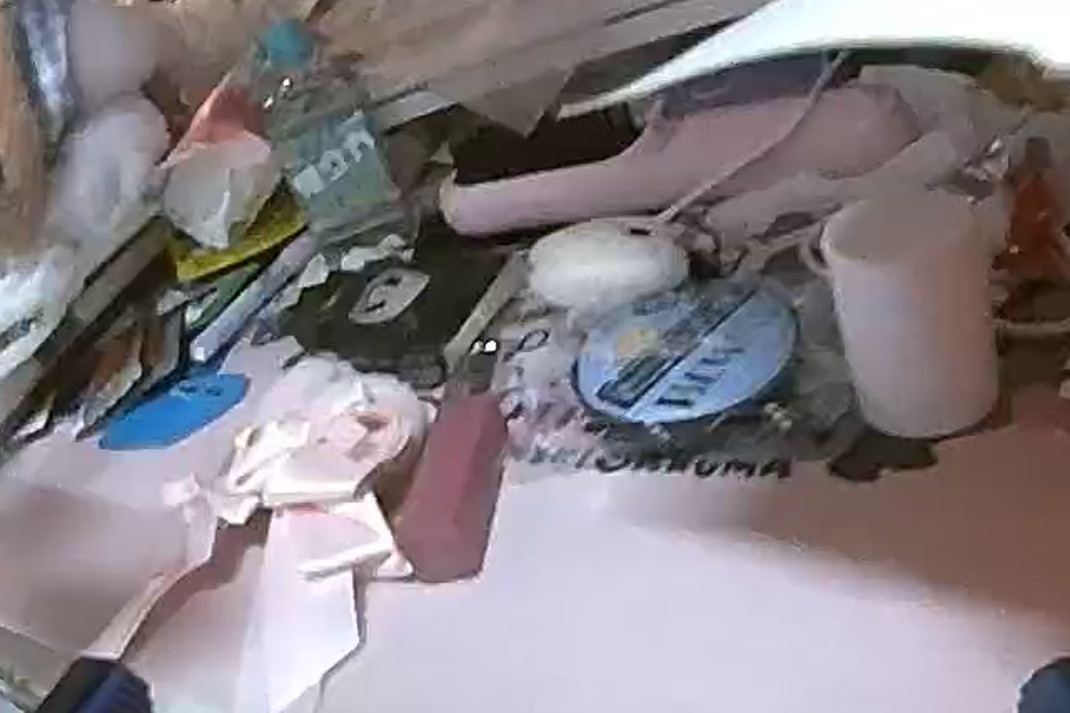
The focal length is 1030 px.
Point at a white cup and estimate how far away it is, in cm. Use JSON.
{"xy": [902, 262], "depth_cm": 22.8}
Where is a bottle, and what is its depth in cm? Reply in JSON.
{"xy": [307, 104], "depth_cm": 44.1}
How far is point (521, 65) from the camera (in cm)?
42.4
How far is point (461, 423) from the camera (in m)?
0.292
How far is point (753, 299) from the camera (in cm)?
29.9
